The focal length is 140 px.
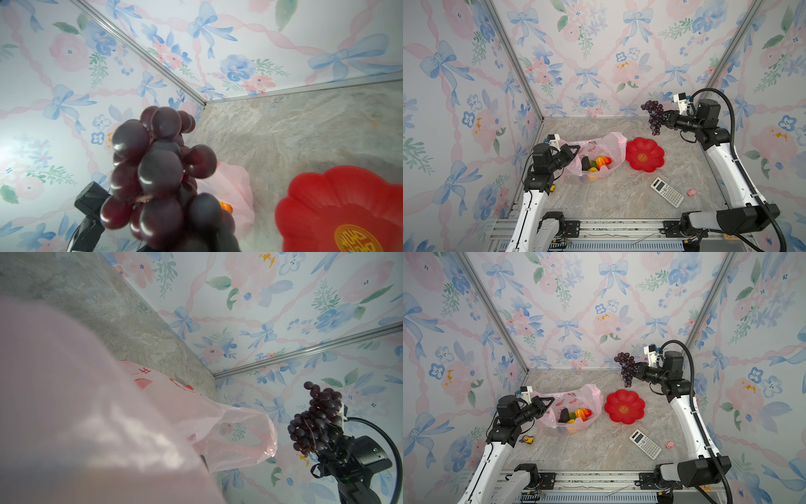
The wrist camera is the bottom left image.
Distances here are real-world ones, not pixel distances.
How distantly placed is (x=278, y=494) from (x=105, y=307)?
0.981 metres

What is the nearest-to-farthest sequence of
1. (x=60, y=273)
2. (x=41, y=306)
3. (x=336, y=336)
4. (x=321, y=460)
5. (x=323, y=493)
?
(x=41, y=306)
(x=60, y=273)
(x=321, y=460)
(x=323, y=493)
(x=336, y=336)

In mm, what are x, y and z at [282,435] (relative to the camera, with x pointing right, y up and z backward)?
(453, -269, -750)

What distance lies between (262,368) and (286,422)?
1.111 ft

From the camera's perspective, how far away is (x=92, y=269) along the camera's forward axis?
0.350 metres

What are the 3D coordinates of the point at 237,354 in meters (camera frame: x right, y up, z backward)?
(0.243, 0.152, -0.857)

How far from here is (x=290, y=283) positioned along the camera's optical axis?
1.661 ft

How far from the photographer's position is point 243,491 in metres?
0.746

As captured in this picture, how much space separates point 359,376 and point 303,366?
22.5 centimetres

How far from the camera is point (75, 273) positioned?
314 mm

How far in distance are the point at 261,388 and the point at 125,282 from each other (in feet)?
2.756

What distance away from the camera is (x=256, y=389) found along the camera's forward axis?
90.1cm

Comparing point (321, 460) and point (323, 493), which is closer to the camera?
point (321, 460)

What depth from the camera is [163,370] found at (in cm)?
51.9

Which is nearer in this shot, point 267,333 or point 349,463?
point 349,463

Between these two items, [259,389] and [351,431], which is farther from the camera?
[259,389]

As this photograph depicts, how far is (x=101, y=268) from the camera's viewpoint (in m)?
0.374

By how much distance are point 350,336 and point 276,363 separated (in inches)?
14.11

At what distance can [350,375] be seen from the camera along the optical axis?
0.703m

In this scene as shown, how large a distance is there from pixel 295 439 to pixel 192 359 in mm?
541

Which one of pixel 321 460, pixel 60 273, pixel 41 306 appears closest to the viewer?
pixel 41 306

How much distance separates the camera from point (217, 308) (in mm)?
578

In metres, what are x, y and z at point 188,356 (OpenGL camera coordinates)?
(-0.049, 0.120, -0.715)
